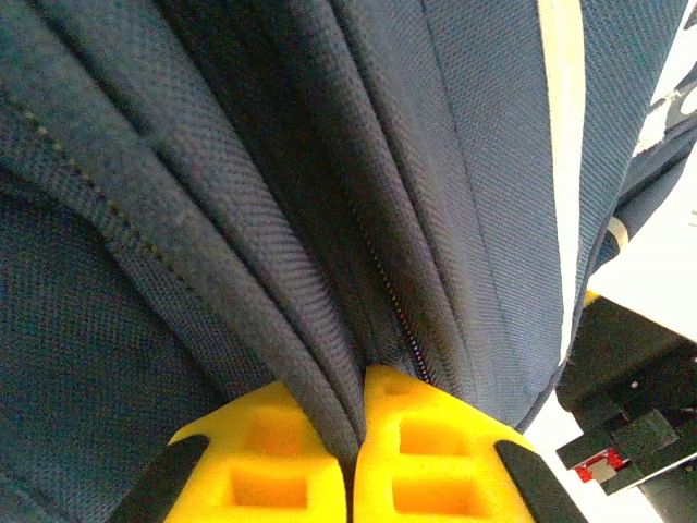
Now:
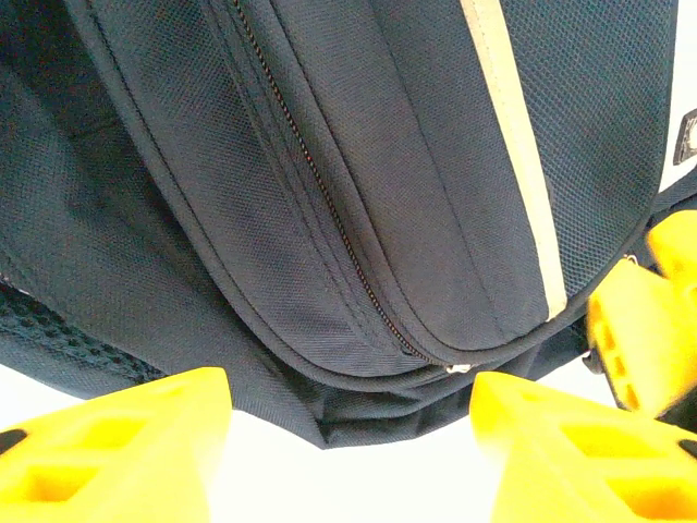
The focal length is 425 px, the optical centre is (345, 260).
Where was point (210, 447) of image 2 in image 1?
on the gripper
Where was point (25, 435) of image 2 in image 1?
on the gripper
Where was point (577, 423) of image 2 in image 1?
on the gripper
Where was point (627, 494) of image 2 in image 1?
on the gripper
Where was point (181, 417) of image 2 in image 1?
on the gripper
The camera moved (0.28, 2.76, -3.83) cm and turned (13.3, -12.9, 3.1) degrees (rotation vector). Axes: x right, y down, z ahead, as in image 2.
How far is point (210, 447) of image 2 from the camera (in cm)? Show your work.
Match in image 1: it moves with the camera, so can't triangulate
Depth ≈ 8.6 cm
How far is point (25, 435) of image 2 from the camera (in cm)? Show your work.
Match in image 1: it moves with the camera, so can't triangulate
Depth ≈ 6.5 cm
